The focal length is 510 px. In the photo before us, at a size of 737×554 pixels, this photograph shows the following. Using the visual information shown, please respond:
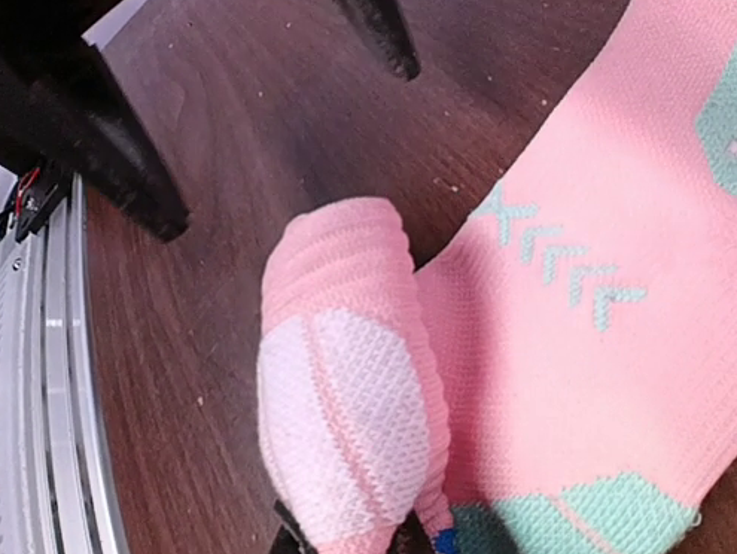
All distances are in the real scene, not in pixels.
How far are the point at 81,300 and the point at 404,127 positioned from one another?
186 mm

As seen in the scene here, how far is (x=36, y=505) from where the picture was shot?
0.18 m

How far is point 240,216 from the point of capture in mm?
183

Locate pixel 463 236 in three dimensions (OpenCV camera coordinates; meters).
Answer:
(0.023, -0.010, 0.119)

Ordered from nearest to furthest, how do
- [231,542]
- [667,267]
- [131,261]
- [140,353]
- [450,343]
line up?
1. [667,267]
2. [450,343]
3. [231,542]
4. [140,353]
5. [131,261]

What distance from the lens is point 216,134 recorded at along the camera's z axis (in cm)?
22.0

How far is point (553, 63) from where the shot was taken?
0.13 m

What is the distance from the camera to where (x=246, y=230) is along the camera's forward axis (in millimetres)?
178

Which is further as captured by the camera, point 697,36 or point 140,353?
point 140,353

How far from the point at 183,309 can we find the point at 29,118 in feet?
0.34

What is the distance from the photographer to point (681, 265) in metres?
0.08

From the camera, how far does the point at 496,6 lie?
15.6 centimetres

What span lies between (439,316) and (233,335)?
3.07 inches

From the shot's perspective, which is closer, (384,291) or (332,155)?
(384,291)

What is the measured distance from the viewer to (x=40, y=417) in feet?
0.68

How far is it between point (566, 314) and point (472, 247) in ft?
0.10

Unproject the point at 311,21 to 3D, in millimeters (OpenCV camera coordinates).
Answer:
(-26, -121, 218)

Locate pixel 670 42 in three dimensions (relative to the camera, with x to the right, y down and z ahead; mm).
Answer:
(75, -56, 99)

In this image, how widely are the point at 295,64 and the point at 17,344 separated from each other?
0.23 metres

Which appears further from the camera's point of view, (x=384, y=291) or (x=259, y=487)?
(x=259, y=487)

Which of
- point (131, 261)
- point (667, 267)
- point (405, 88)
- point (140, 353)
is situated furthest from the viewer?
point (131, 261)

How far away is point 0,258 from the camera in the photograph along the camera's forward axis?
1.147ft

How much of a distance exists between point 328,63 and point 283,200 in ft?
0.22
